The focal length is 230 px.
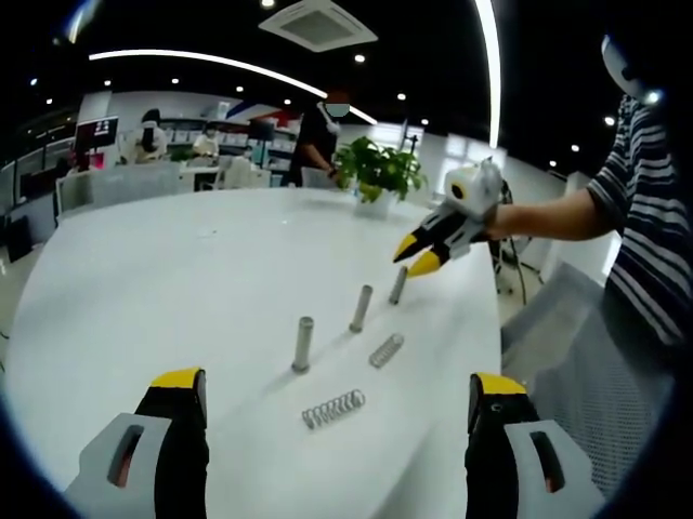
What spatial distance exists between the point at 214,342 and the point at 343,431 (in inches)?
5.86

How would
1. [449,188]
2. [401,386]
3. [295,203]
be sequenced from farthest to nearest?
[295,203]
[449,188]
[401,386]

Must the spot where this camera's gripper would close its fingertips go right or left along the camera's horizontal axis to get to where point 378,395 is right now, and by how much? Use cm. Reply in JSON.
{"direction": "right", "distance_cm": 2.8}

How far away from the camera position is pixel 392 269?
460 millimetres

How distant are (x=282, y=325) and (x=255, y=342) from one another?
40 millimetres

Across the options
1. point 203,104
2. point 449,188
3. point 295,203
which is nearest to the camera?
point 449,188

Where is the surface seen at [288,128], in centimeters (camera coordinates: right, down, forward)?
(-124.5, -316.9, 440.0)

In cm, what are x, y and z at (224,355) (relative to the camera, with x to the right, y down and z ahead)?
(-11.3, 8.3, 18.6)

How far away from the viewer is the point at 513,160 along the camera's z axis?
3176 mm

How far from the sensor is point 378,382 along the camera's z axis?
197mm

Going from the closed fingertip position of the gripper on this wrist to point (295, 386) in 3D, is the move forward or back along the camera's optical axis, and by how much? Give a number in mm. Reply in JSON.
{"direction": "forward", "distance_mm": 61}

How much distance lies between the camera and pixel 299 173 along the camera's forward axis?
4.923 ft

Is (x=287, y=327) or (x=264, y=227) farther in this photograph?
(x=264, y=227)

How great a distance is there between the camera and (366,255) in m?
0.503

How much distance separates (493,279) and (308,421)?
59.6 centimetres

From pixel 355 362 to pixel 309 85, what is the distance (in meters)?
4.963

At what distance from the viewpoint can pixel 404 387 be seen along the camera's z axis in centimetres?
19.4

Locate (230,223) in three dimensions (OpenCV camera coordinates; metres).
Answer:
(-0.296, -0.117, 0.540)

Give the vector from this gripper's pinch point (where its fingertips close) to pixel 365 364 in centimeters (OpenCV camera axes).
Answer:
(1.8, 3.9, 10.0)

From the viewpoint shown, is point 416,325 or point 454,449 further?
point 416,325

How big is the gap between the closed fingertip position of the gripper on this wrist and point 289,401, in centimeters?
8.3

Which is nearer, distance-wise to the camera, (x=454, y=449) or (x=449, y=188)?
(x=454, y=449)

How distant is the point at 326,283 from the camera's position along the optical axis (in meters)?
0.354

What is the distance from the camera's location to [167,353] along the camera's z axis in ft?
0.528

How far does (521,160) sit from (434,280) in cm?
468.2

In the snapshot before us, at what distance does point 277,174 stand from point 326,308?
169.85 inches

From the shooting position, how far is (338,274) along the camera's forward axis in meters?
0.393
